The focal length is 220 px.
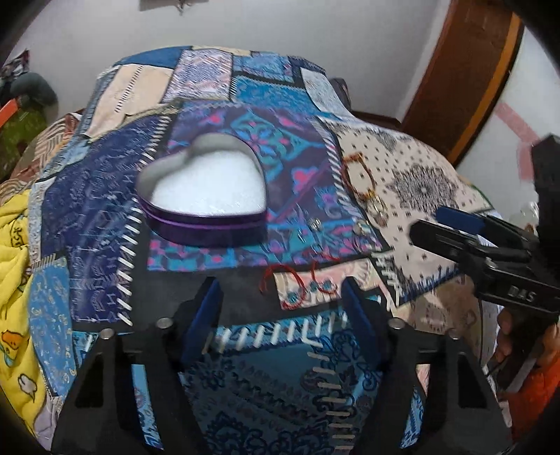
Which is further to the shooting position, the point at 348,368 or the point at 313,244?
the point at 313,244

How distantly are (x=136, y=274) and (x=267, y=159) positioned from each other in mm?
160

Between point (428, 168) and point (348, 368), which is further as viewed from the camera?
point (428, 168)

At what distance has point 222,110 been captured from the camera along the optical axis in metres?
0.239

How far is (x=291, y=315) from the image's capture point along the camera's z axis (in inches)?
5.09

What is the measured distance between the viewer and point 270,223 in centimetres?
17.5

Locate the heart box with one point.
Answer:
(203, 200)

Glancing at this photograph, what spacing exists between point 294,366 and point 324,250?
96 mm

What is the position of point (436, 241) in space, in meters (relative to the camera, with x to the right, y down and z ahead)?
(0.102, 0.010, 0.114)

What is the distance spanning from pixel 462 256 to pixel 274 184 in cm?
16.7

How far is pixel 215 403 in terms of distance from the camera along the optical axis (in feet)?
0.271

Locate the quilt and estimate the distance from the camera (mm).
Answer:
[105,196], 144 mm

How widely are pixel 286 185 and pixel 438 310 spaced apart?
19.2 cm

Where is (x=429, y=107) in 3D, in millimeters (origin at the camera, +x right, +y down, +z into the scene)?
(1364, -1081, 1394)

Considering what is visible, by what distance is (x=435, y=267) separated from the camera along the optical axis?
180mm

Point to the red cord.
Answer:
[298,285]

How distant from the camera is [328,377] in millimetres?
101

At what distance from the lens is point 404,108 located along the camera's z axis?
169.8cm

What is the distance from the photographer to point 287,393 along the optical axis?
93 mm

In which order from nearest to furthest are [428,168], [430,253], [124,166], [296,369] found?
[296,369] < [124,166] < [430,253] < [428,168]
